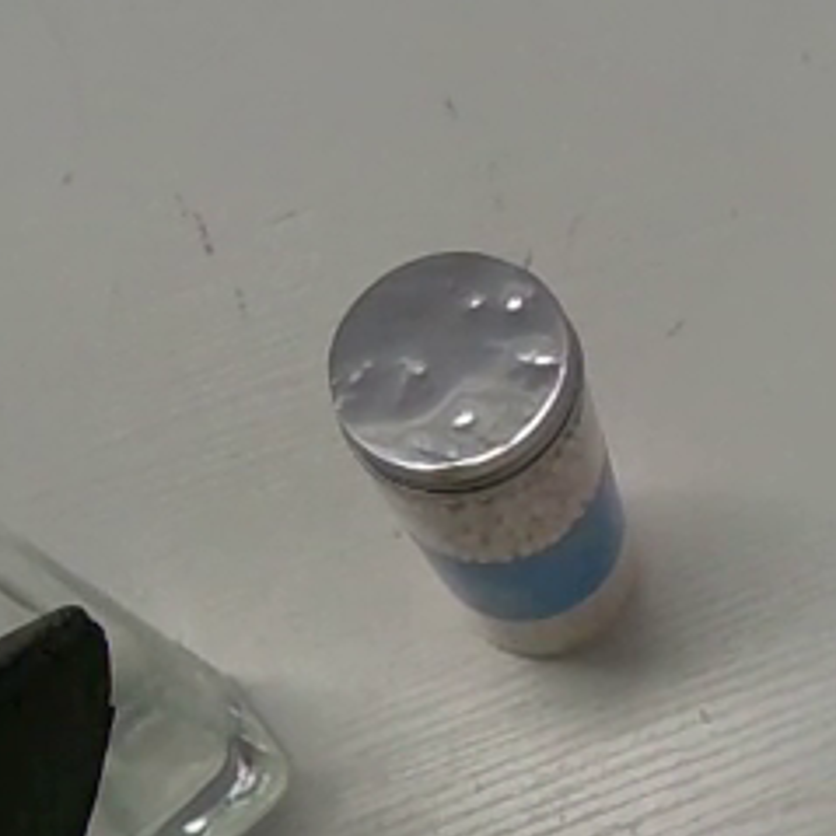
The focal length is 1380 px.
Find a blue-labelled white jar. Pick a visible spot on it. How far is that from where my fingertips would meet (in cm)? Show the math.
Where the fingertips would meet: pixel (474, 645), depth ≈ 14.9 cm
Blue-labelled white jar: pixel (456, 365), depth ≈ 30.9 cm
Ahead = object depth − fingertip depth = 30.9 − 14.9 = 16.0 cm
Right of the fingertips ≈ -1.1 cm
Down from the fingertips ≈ -4.5 cm
Distance = √(ahead² + right² + down²) = √(16.0² + (-1.1)² + (-4.5)²) = 16.7 cm
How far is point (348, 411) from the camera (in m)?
0.31
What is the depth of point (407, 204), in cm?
51.0
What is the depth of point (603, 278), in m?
0.48
